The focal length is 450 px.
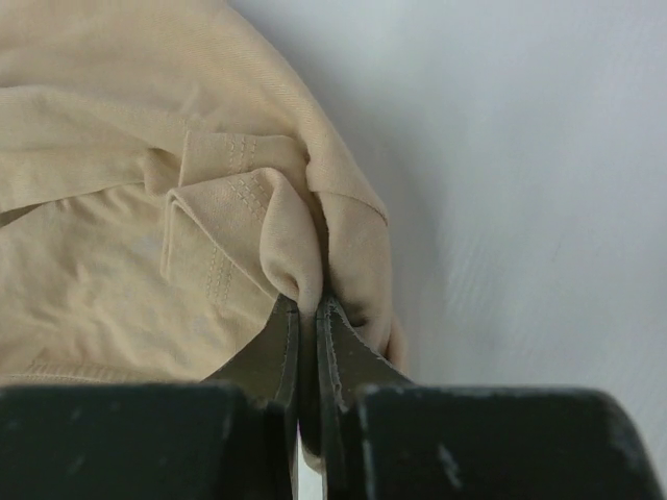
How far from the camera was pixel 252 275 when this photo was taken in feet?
0.498

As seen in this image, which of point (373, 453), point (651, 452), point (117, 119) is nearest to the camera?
point (373, 453)

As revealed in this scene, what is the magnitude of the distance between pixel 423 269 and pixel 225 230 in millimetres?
73

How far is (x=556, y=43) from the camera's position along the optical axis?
0.159 metres

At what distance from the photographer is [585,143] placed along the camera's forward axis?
155mm

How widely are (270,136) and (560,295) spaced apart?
11.4cm

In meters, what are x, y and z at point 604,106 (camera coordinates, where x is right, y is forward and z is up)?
(0.091, 0.154, 0.048)

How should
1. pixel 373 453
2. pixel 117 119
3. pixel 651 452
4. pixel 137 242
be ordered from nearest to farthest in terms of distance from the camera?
pixel 373 453 < pixel 651 452 < pixel 117 119 < pixel 137 242

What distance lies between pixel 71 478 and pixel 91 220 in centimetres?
19.0

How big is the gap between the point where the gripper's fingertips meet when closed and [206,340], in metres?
0.059

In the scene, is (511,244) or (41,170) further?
(41,170)

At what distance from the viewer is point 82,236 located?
0.640ft

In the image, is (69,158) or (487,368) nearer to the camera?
(487,368)

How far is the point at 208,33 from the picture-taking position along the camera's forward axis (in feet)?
0.538

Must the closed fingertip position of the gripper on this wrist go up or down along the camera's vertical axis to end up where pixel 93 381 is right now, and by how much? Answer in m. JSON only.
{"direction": "down", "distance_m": 0.041}

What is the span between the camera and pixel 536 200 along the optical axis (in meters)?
0.159

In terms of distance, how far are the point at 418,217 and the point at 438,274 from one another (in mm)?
22

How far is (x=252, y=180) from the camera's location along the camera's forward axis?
0.487 ft

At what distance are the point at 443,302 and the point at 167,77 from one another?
0.139 m

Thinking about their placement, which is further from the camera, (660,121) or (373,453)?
(660,121)

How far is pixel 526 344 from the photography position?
158mm

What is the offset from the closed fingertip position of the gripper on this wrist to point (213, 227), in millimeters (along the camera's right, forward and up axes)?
(-33, 1, 25)

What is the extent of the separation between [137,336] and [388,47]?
15.8 cm

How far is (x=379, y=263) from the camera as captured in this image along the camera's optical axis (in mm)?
141

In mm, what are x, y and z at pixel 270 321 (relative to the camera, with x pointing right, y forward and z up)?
(-16, 113, -18)

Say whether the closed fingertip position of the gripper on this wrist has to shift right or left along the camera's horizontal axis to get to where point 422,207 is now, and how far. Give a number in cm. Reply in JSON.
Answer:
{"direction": "right", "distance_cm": 4.0}

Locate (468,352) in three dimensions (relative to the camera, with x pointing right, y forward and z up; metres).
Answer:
(0.048, 0.163, -0.037)
